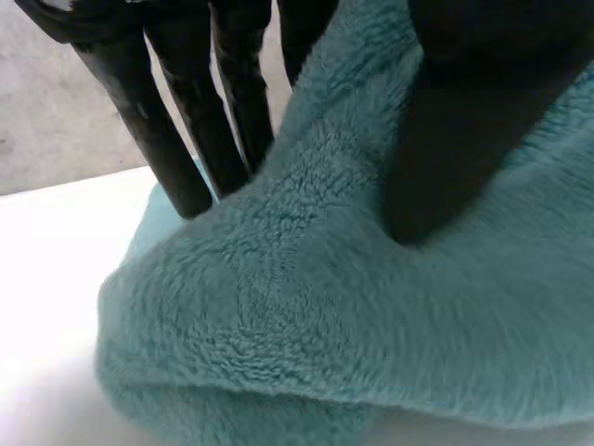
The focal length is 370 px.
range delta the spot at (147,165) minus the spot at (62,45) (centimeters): 16.8
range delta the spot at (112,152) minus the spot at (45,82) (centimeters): 11.7
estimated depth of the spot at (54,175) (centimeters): 60.2
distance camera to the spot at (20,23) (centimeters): 53.8
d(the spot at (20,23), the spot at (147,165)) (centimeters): 29.8
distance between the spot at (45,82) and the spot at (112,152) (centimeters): 15.5
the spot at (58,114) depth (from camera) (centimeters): 59.7
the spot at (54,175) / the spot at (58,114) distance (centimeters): 10.0
